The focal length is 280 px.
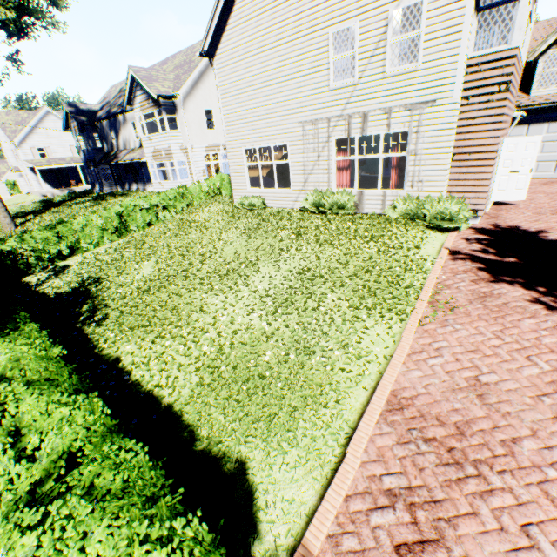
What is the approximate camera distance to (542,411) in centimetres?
386

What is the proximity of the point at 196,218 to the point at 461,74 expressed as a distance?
12.2 m

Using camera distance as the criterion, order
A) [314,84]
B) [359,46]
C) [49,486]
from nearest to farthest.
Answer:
[49,486]
[359,46]
[314,84]

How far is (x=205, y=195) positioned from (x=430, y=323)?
15.3 m

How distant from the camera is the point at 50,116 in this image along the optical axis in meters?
41.0

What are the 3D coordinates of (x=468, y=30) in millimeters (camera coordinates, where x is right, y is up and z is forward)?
(5100, 6640, 7469)

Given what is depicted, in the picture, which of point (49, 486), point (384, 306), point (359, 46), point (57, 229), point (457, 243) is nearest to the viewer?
point (49, 486)

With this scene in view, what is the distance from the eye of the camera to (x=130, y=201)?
14.3m

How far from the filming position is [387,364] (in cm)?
502

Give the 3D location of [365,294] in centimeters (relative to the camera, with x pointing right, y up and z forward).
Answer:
(212, -39, 683)

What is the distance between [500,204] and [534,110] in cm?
716

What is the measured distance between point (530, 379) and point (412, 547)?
310 centimetres

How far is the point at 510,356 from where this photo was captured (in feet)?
15.4

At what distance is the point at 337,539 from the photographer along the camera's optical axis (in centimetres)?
308

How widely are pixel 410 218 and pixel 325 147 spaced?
4393 mm

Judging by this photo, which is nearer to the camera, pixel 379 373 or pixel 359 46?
pixel 379 373

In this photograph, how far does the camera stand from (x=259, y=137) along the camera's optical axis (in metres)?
12.9

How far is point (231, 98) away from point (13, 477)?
577 inches

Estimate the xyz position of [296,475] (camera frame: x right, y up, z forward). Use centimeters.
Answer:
(24, -265, 375)

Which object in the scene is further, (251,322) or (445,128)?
(445,128)

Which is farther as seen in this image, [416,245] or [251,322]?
[416,245]

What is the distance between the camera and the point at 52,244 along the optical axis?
12055 millimetres

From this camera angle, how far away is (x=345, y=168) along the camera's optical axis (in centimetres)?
1125
